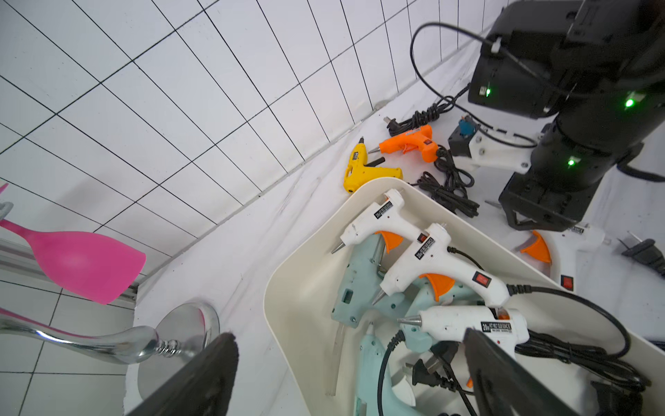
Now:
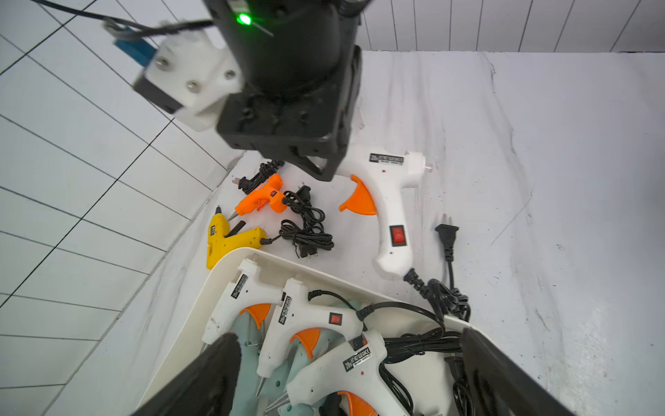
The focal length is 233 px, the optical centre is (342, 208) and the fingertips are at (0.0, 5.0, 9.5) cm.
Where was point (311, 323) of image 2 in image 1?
[451, 271]
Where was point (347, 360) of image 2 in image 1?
[486, 323]
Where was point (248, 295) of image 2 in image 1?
[388, 221]
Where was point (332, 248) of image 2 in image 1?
[474, 216]
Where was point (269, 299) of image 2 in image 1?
[405, 233]
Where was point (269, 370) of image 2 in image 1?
[392, 290]
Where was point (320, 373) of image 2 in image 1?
[456, 319]
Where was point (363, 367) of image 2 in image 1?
[500, 337]
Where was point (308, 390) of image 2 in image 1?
[442, 326]
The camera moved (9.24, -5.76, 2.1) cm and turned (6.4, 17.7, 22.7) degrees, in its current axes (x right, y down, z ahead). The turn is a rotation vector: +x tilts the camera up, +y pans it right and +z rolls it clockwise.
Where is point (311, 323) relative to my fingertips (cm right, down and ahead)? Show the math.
Match in image 1: (451, 271)
Lens distortion: small
Without the rotation = (451, 271) rotated by (-6.4, -17.7, -22.7) degrees = (394, 261)
Disparity in x = 394 − 311 = 83 px
Pixels from centre = 394 − 342 = 52 px
Depth = (focal length × move right − pixels from centre × move ahead) / disparity = (233 × 9.24 − 52 × 2.1) / 83 = (2152.92 − 109.2) / 83 = 2043.72 / 83 = 24.6 cm
Right of the camera ≈ -3.2 cm
Down from the camera ≈ 11.4 cm
Offset = (right, down, depth) − fingertips = (-3.2, 11.4, 24.6) − (0.0, 5.0, 9.5) = (-3.2, 6.4, 15.1) cm
Between the fingers? no
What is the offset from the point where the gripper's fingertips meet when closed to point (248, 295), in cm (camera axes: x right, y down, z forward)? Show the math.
Match in image 1: (388, 221)
Lens distortion: small
Without the rotation = (388, 221) rotated by (-6.4, -17.7, -22.7) degrees = (324, 242)
Disparity in x = 324 − 248 = 76 px
Pixels from centre = 324 − 342 = -18 px
Depth = (focal length × move right − pixels from centre × move ahead) / disparity = (233 × 9.24 − (-18) × 2.1) / 76 = (2152.92 − (-37.8)) / 76 = 2190.72 / 76 = 28.8 cm
Right of the camera ≈ -11.6 cm
Down from the camera ≈ 10.1 cm
Offset = (right, down, depth) − fingertips = (-11.6, 10.1, 28.8) − (0.0, 5.0, 9.5) = (-11.6, 5.1, 19.3) cm
Between the fingers? no
